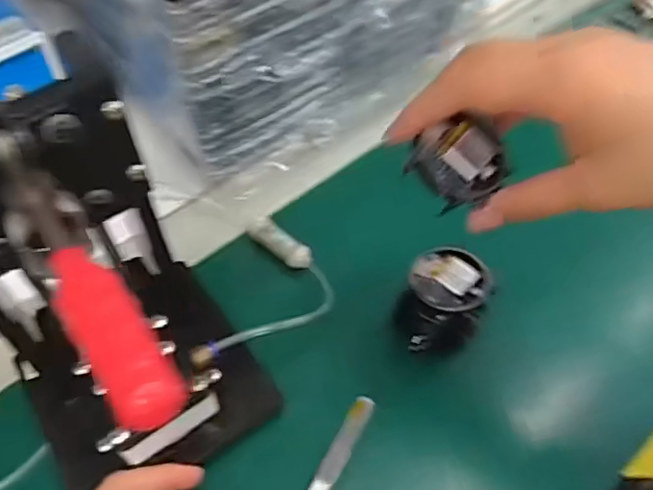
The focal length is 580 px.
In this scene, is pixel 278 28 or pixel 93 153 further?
pixel 278 28

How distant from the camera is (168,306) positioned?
0.396m

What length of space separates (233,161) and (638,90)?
294 millimetres

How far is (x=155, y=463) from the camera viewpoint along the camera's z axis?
313 mm

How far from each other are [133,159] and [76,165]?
0.102 feet

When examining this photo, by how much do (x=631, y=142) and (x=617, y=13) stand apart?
442 millimetres

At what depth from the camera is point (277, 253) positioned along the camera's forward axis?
1.402 feet

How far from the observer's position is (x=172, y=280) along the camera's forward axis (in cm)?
40.7

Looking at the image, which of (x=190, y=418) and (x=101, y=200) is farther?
(x=190, y=418)

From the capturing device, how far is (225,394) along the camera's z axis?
0.345 meters

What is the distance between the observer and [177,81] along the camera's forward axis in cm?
36.7

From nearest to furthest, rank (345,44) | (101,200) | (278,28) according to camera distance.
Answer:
(101,200) < (278,28) < (345,44)

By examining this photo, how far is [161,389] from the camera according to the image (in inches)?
6.01

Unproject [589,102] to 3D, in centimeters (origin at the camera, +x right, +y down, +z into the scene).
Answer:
(9.6, -5.3, 22.5)

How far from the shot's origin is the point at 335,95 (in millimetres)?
465

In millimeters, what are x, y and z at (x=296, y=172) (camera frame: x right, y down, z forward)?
(-28, -62, 494)

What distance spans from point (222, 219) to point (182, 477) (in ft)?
0.664

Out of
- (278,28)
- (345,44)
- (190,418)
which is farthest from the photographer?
(345,44)

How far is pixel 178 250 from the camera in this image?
1.391 ft

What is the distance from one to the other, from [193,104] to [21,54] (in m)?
0.141

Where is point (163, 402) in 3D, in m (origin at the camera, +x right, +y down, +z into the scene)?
(-0.044, 0.042, 0.152)

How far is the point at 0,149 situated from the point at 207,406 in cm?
19.6

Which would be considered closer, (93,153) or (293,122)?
(93,153)
